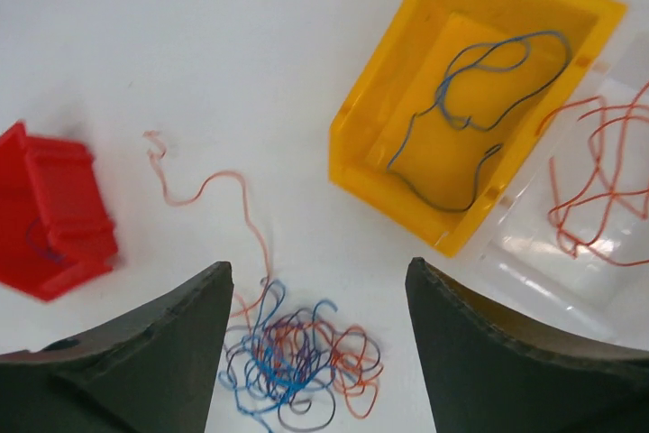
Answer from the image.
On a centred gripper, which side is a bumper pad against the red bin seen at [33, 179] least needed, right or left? Right
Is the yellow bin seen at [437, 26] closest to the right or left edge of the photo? Right
